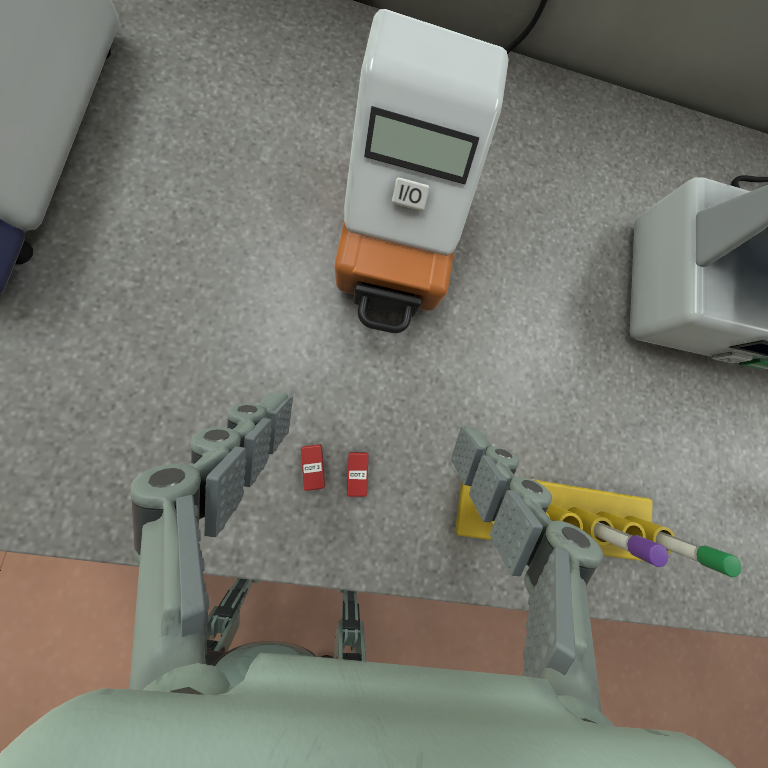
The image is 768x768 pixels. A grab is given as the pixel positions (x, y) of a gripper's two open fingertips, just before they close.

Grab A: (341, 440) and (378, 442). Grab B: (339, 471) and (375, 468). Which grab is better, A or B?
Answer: B

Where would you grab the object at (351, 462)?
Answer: [[335, 472], [378, 472]]

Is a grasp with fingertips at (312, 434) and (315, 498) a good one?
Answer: Yes

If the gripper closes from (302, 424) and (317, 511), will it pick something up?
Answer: Yes

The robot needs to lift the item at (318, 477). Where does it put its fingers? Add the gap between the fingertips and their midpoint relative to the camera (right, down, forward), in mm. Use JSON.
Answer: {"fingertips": [[290, 468], [336, 463]], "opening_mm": 41, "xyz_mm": [-63, 73, 254]}

